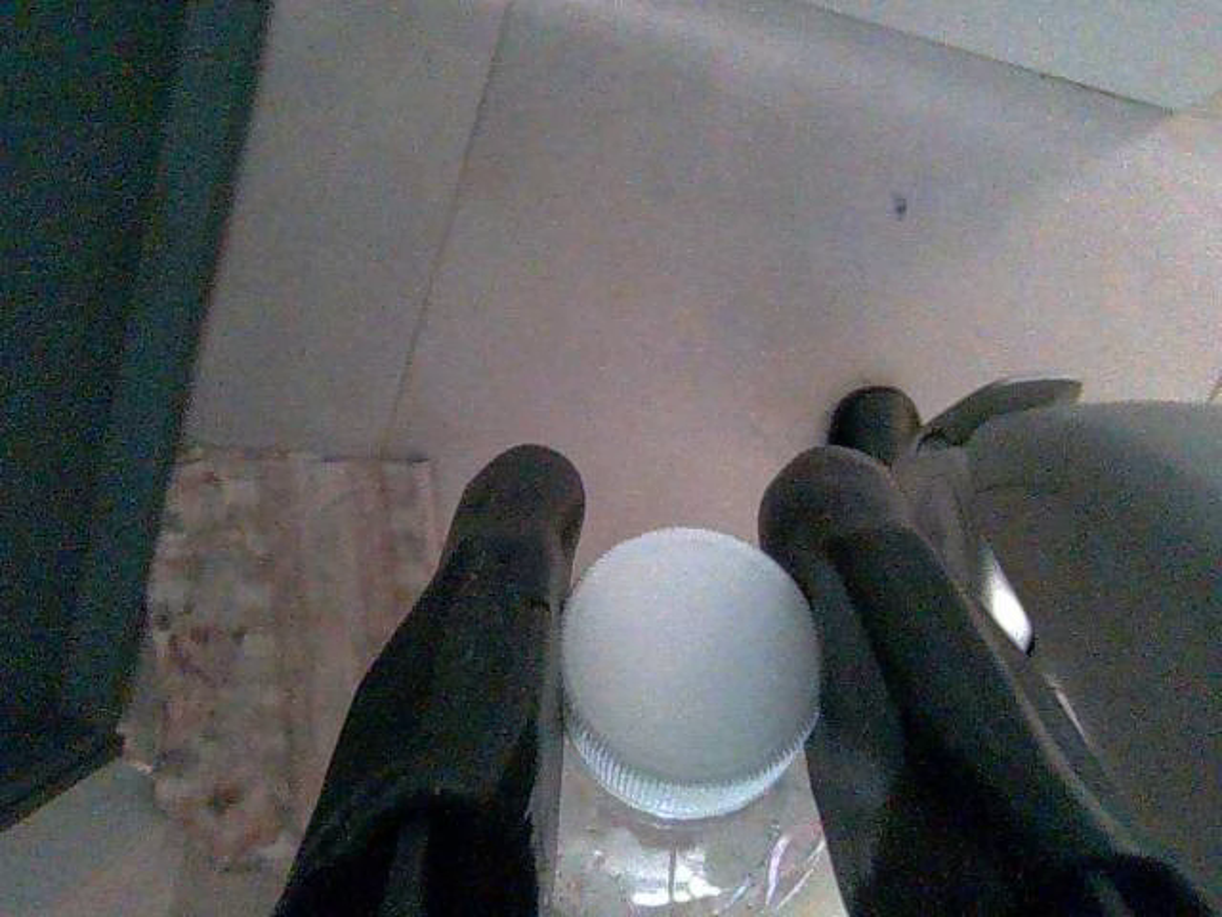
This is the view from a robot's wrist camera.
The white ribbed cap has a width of 24 millimeters.
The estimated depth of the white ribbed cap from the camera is 79 millimeters.
